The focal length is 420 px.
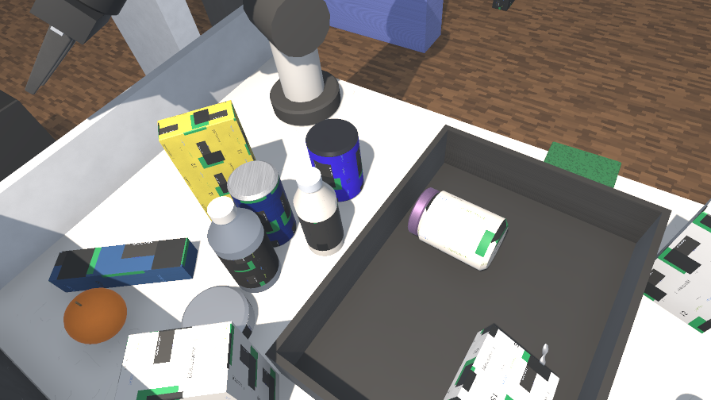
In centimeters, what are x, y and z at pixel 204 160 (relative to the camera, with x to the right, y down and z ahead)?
(-19.6, -5.1, 55.1)

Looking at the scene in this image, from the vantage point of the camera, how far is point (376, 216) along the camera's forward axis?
1.774 feet

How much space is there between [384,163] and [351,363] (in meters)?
0.320

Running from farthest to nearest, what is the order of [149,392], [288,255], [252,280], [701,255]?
[288,255]
[252,280]
[701,255]
[149,392]

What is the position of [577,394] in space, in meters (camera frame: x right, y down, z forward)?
(0.242, 0.212, 0.462)

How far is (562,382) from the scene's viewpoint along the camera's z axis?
1.547 ft

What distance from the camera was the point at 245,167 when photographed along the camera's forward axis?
549mm

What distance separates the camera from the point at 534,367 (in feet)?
1.443

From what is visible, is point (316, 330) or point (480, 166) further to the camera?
point (480, 166)

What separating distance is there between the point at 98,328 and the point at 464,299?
17.80 inches

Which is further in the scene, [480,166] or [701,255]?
[480,166]

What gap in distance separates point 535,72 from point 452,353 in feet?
5.599

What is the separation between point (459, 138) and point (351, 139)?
163 mm

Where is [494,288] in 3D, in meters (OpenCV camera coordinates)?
(0.179, 0.113, 0.544)

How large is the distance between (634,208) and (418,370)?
332 millimetres

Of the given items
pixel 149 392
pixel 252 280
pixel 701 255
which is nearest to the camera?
pixel 149 392

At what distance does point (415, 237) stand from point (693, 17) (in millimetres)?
2265

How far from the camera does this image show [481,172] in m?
0.643

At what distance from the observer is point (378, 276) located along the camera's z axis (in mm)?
569

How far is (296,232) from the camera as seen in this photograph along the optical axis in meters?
0.628

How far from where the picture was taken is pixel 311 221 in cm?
53.0

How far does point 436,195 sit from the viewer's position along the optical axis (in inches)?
21.67

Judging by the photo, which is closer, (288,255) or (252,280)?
(252,280)
